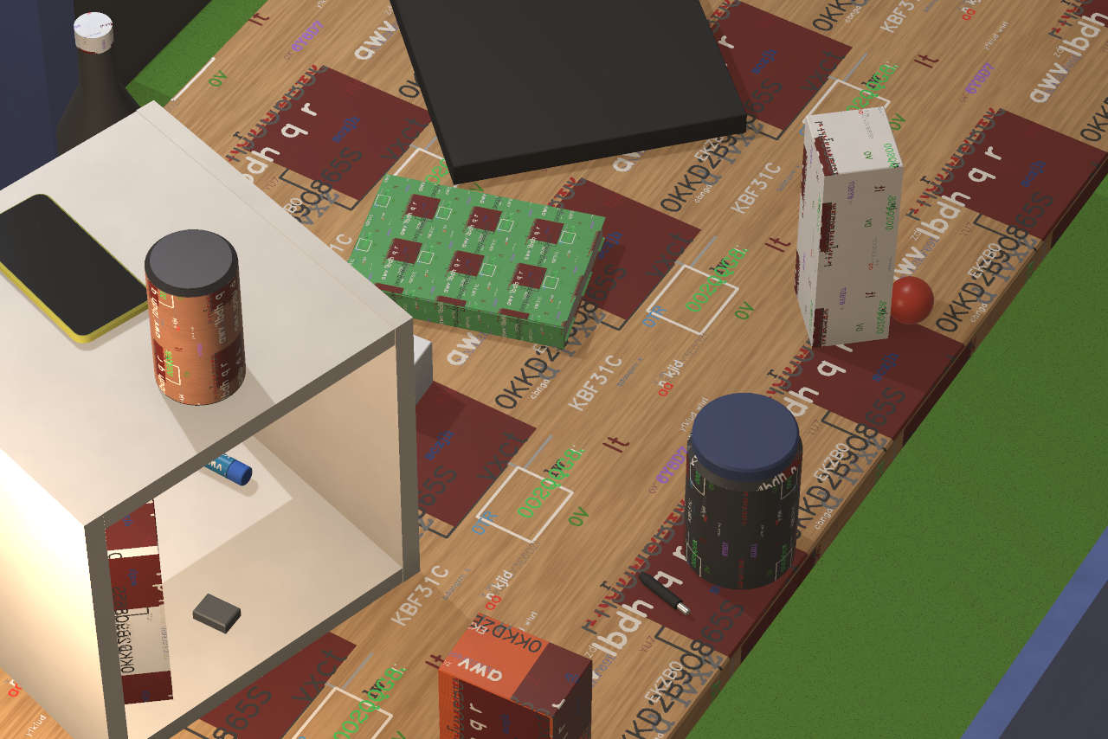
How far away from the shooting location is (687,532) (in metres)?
3.331

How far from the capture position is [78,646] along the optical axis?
313.4 centimetres

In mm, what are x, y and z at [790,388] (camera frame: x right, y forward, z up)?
(193, 3489, -15)

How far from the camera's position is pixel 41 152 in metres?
4.585

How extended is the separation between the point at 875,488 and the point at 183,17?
1070 mm

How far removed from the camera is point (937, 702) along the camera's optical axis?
4.425 m

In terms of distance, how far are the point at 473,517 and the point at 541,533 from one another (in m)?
0.056

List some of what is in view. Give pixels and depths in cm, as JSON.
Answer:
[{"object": "phone", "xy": [67, 270], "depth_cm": 316.1}, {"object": "ball", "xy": [911, 300], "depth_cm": 350.9}]

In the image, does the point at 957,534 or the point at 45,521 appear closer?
the point at 45,521

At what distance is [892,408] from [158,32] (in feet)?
5.896

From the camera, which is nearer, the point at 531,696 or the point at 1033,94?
the point at 531,696

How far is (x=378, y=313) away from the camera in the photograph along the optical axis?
3.144 metres

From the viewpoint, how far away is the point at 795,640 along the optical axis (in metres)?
4.479

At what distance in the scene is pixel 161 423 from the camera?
3070 mm

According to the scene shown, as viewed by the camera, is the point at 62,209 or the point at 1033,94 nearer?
the point at 62,209

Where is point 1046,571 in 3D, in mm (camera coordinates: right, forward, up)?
(524, 4545, -215)

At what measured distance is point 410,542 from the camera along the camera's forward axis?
130.72 inches

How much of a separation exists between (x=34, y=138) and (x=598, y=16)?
3.327 feet
